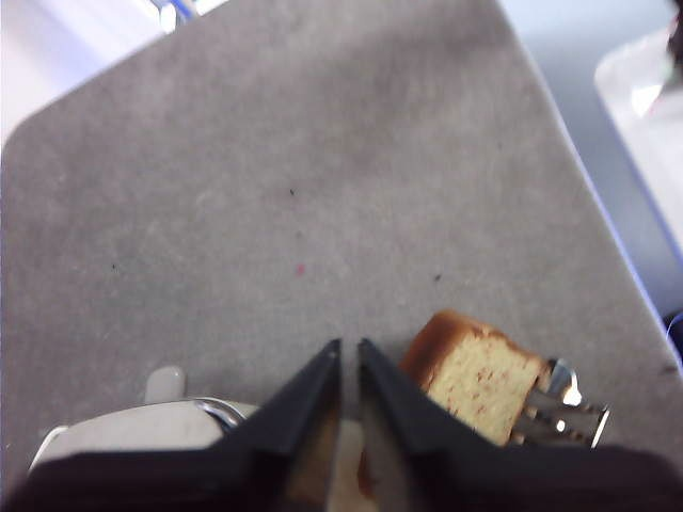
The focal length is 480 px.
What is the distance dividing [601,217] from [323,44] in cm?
36.1

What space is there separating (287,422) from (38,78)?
3.551ft

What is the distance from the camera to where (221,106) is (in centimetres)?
59.3

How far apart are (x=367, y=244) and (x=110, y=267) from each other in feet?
1.09

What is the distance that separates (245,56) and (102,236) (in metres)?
0.29

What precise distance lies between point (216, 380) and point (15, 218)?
1.575 feet

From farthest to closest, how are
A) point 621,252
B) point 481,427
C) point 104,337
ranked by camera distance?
point 104,337, point 621,252, point 481,427

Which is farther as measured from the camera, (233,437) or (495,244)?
(495,244)

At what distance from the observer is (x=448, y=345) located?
227mm

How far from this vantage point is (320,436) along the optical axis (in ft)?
0.31

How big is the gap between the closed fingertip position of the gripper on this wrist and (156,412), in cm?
14.7

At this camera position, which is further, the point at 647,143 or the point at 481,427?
the point at 647,143

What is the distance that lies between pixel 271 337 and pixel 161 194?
256 millimetres

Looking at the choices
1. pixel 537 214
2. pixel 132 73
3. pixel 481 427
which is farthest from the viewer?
pixel 132 73

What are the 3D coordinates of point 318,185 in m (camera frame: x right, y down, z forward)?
(-0.031, -0.071, 0.479)

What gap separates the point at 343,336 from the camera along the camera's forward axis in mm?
408

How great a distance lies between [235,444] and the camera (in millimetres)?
79

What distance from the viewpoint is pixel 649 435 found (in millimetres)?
292

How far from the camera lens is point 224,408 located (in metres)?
0.23

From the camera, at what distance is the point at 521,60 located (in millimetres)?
427

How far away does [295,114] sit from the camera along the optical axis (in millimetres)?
530

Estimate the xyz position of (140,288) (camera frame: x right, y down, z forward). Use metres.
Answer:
(-0.232, 0.035, 0.538)

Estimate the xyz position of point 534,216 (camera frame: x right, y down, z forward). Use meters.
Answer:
(0.141, -0.031, 0.372)

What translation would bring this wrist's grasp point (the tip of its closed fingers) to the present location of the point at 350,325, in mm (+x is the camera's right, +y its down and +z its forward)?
(1, 32, 276)

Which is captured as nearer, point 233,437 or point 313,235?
point 233,437

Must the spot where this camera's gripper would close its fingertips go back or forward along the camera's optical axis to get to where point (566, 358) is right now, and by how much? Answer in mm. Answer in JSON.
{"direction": "forward", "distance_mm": 195}

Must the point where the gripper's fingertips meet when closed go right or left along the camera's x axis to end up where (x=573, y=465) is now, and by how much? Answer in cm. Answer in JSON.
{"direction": "right", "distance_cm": 2.5}
